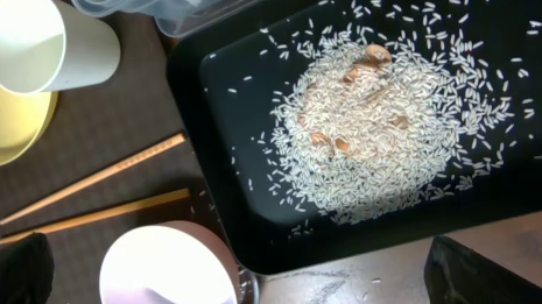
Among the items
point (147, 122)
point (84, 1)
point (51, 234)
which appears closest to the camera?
point (84, 1)

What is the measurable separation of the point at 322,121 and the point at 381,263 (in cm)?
11.9

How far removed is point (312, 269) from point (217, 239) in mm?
83

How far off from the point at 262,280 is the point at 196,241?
8.0cm

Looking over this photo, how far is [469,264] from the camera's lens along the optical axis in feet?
0.28

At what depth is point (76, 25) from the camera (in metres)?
0.25

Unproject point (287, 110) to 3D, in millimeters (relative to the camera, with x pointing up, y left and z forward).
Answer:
(33, -12, 299)

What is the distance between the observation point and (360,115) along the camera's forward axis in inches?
11.28

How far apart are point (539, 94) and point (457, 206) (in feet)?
0.29

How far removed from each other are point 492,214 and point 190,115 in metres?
0.22

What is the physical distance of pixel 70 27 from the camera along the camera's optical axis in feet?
0.81

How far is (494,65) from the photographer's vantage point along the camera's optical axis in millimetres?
264

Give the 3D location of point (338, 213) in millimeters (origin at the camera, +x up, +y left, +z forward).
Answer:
(-48, -52, 303)

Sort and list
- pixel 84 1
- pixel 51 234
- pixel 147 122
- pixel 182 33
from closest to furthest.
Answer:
pixel 84 1
pixel 182 33
pixel 147 122
pixel 51 234

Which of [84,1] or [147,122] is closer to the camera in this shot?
[84,1]

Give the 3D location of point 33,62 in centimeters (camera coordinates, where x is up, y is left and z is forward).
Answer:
(7.0, 18.6, 27.5)

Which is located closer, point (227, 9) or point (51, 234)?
point (227, 9)

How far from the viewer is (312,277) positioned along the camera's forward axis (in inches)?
12.60

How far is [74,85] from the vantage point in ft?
0.94

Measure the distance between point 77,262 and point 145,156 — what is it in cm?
13.9

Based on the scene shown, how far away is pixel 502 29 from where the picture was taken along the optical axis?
26.0 cm

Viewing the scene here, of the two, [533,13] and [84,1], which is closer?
[84,1]

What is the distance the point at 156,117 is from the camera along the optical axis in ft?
1.07
